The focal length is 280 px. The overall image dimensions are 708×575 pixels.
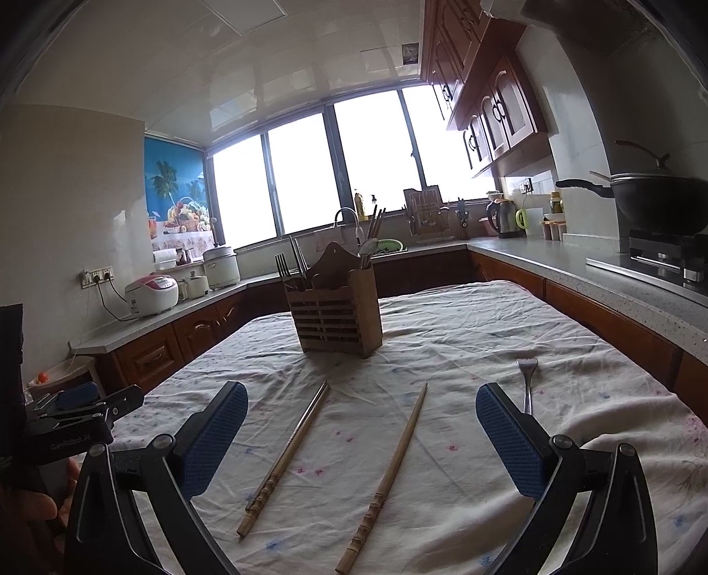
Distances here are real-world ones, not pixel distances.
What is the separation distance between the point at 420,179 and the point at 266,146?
148.0 centimetres

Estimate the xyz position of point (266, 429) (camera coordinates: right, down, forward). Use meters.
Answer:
(-0.101, 0.161, 0.273)

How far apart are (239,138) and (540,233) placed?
2.703 meters

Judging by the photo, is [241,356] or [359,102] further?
[359,102]

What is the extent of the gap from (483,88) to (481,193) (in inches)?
41.72

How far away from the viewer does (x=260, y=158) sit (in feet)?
7.746

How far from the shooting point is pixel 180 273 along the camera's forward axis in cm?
181.2

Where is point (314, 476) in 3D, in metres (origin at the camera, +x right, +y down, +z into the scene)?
(-0.035, 0.162, 0.194)

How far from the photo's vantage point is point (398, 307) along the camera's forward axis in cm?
66.6

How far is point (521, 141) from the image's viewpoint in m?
0.936

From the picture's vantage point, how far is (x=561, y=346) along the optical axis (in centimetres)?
28.8

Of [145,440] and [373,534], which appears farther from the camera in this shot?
[145,440]

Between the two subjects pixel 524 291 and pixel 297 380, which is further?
pixel 524 291

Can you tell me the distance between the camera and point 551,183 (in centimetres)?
116.7

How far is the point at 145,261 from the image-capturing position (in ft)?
4.884

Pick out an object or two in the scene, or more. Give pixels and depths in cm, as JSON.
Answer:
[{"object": "single chopstick", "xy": [390, 470], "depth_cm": 18.3}, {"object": "flowered tablecloth", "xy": [466, 319], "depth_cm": 48.9}, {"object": "fork", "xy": [527, 381], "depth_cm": 24.7}, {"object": "wooden holder", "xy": [334, 310], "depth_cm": 43.6}]

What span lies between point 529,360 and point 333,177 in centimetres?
231.1

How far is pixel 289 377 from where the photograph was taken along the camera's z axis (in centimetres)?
39.6
